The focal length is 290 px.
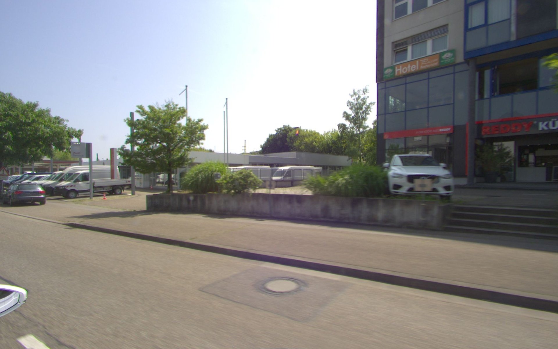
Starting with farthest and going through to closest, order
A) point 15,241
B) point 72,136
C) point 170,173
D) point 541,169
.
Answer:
point 72,136
point 541,169
point 170,173
point 15,241

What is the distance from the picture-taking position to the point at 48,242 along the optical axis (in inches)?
284

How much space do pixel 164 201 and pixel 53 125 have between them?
55.6 ft

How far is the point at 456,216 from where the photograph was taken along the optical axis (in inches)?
313

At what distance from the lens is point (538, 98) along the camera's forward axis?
49.8 ft

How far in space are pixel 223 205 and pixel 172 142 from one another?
4.56 m

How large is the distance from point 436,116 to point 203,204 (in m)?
15.8

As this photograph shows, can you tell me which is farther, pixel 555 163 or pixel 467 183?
pixel 555 163

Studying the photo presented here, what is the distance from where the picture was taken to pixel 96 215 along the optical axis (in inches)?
491

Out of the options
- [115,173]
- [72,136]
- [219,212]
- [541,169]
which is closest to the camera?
[219,212]

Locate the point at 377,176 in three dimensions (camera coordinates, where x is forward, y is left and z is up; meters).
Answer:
(9.99, -3.42, 0.11)

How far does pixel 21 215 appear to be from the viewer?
1320 centimetres

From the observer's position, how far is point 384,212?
8428 millimetres

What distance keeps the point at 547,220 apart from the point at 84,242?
11.5 m

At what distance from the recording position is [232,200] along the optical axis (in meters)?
11.7

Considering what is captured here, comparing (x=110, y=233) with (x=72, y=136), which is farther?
(x=72, y=136)

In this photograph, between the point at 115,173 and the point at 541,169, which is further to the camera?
the point at 115,173

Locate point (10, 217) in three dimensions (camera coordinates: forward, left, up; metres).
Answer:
(12.28, 11.55, -1.56)

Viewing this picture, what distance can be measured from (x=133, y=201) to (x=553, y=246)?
71.4 ft

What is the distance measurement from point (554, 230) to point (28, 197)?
2528 cm

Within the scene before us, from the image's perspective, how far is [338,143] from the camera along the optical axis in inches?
2784

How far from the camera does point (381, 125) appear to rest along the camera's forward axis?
2145 centimetres

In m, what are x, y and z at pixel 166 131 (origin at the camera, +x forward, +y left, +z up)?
(13.02, 5.17, 2.14)
